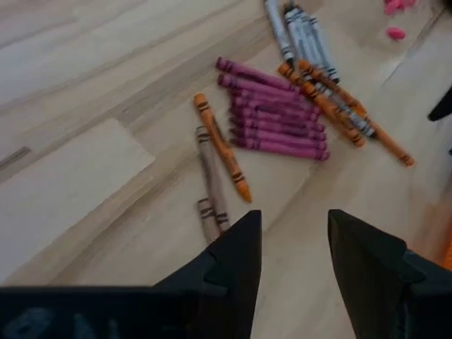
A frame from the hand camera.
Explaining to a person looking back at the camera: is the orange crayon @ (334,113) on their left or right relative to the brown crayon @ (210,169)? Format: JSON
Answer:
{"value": "left"}
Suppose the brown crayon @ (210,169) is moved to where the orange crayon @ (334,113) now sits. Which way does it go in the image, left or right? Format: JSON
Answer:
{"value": "right"}
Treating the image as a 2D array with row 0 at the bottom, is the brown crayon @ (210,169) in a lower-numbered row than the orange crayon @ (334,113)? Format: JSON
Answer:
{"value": "yes"}
